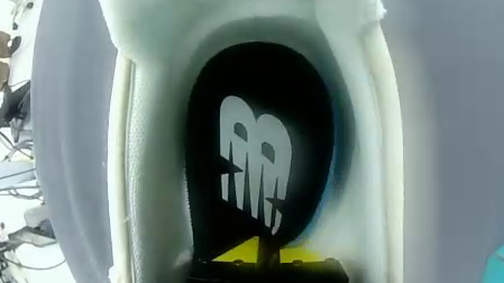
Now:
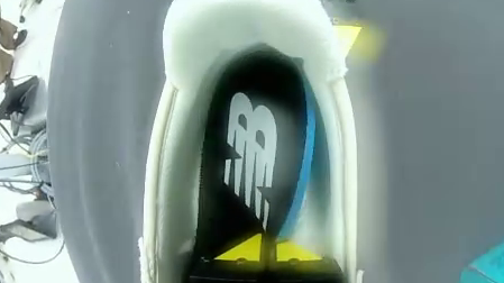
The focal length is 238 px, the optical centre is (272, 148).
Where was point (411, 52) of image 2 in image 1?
[428, 20]
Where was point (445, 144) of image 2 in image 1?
[470, 122]
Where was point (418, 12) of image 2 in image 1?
out of view
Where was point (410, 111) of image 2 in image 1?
[432, 86]
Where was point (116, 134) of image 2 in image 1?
[100, 131]
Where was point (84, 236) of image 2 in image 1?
[80, 245]
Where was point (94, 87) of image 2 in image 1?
[76, 82]
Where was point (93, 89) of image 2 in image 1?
[75, 85]
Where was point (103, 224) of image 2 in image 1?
[97, 231]
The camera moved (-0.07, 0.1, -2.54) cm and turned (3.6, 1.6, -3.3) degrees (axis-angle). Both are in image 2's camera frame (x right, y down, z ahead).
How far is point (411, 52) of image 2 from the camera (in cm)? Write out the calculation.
In image 1: (428, 20)
Lens distortion: too large to triangulate
Depth ~ 15.8 cm
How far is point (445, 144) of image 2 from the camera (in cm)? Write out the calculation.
In image 1: (470, 122)
Lens distortion: too large to triangulate
Depth ~ 15.9 cm
